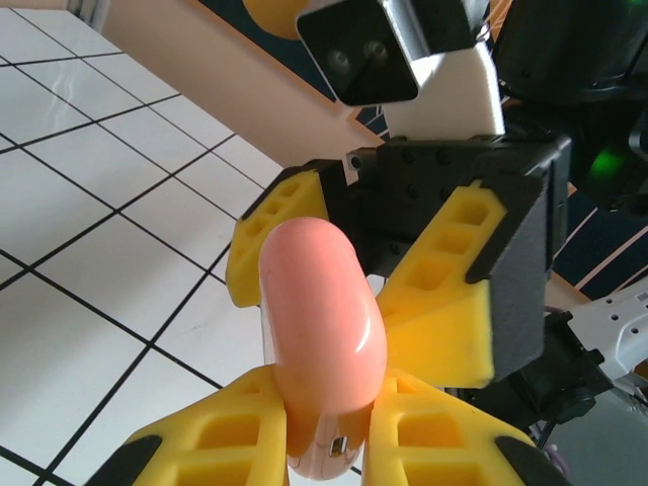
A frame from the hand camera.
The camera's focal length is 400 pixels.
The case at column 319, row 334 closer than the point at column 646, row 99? yes
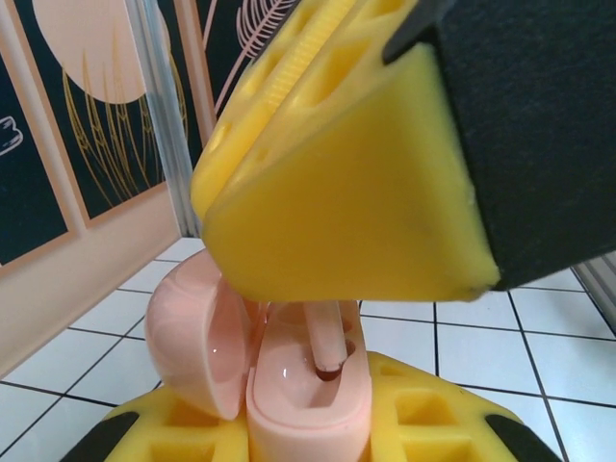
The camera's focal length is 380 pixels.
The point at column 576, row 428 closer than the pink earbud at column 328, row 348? no
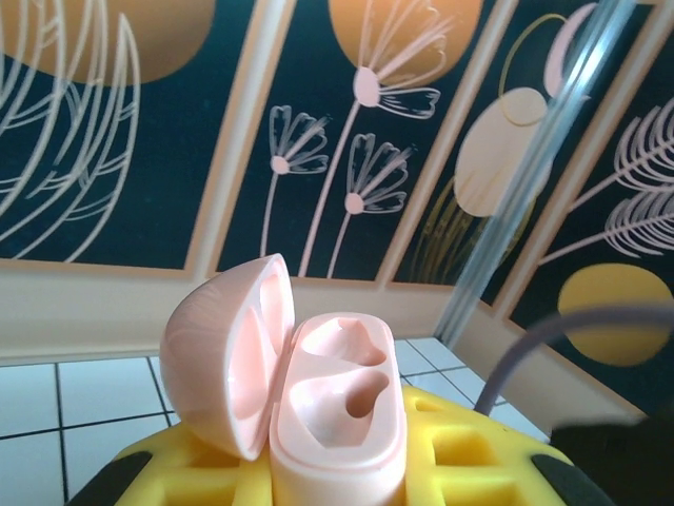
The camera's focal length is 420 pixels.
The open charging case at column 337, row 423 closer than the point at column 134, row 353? yes
